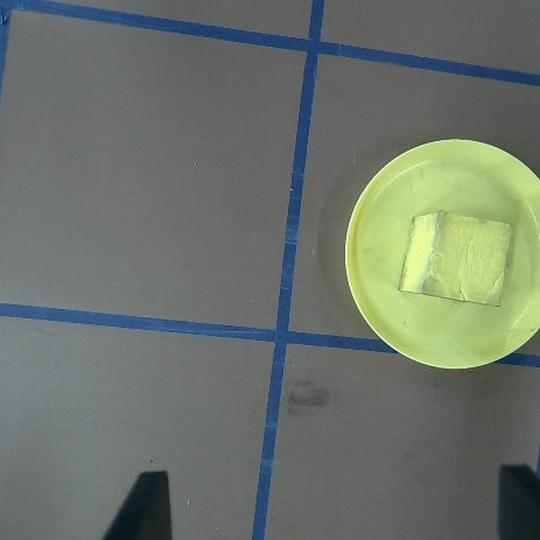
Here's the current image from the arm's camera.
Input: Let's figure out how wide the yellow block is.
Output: 0.076 m
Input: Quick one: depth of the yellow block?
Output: 0.389 m
